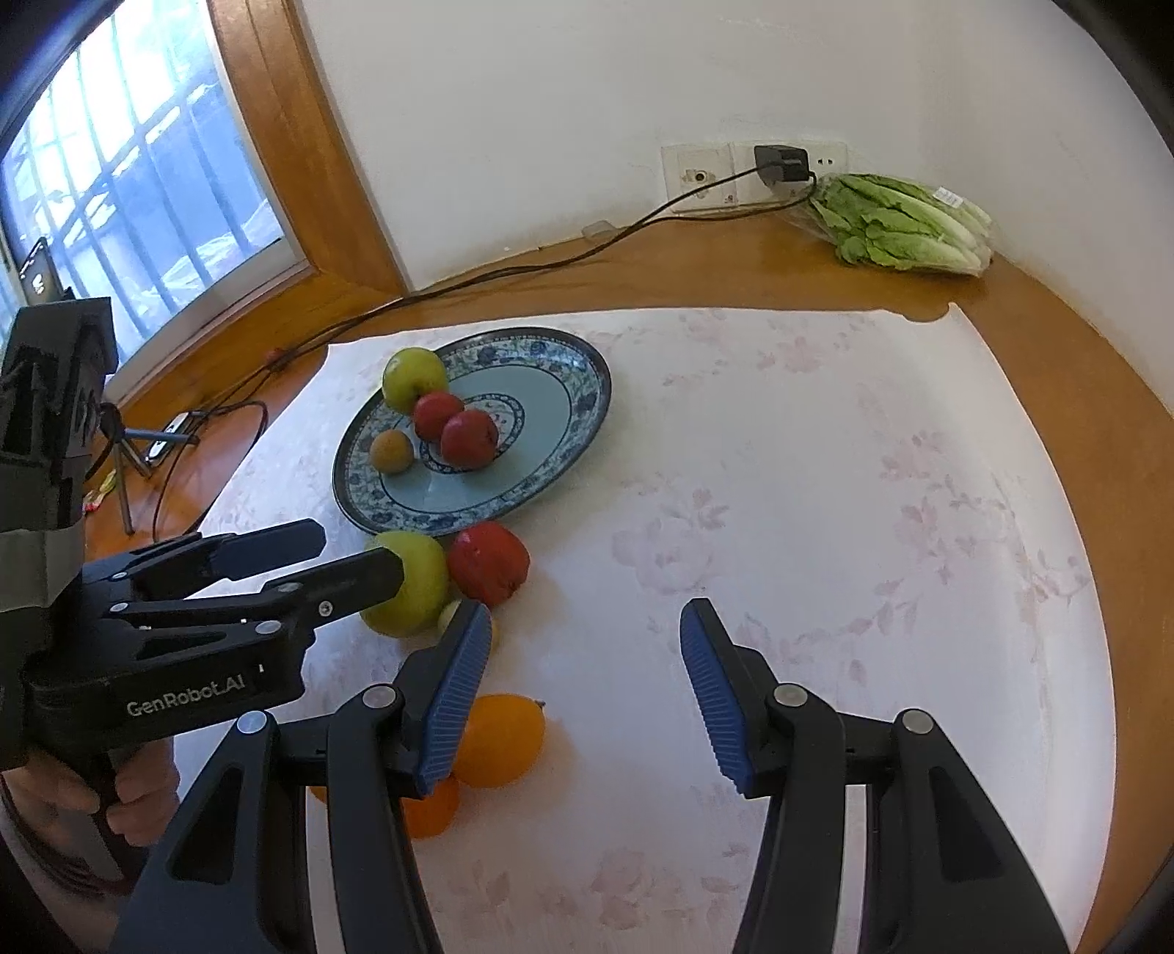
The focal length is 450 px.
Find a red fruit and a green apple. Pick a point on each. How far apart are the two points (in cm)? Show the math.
Red fruit: at (486, 558), depth ≈ 17.5 cm
Green apple: at (413, 372), depth ≈ 25.4 cm
Gap across the image ≈ 11.9 cm
Depth gap = 25.4 - 17.5 = 7.9 cm
Straight-line distance = √(gap across the image² + depth gap²) = √(11.9² + 7.9²) = 14.3 cm
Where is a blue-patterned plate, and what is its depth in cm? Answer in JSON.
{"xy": [544, 382], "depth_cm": 27.6}
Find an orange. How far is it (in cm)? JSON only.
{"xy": [499, 750], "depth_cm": 12.7}
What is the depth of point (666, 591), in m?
0.180
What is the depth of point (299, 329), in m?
0.455
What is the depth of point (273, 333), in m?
0.447
